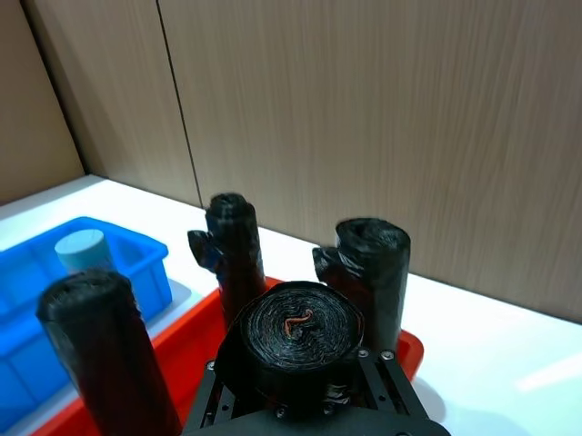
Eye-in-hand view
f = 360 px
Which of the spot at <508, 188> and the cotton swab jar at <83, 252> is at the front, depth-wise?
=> The spot at <508, 188>
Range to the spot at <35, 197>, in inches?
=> Roughly 29.3 in
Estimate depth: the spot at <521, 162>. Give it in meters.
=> Roughly 0.311 m
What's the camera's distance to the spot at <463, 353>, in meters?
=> Roughly 0.325 m
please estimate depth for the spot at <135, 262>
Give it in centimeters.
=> Roughly 43.4 cm
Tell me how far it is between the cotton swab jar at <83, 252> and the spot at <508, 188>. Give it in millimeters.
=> Roughly 428 mm
